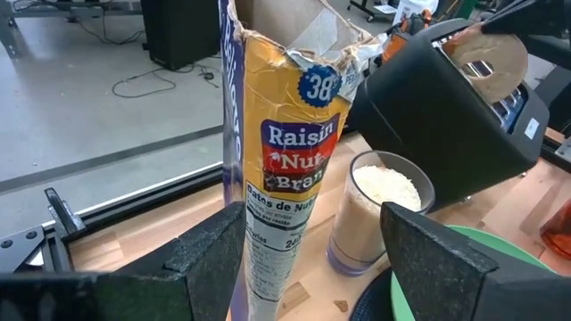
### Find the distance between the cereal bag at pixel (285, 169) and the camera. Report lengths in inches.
3.8 in or so.

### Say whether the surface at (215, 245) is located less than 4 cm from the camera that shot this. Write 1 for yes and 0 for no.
0

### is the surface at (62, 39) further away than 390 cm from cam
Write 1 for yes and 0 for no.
0

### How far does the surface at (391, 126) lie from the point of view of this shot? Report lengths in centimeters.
The surface at (391, 126) sits about 42.1 cm away.

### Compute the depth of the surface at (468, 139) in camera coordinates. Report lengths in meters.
That's 0.363 m.

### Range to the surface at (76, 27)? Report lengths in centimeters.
The depth is 253.3 cm.

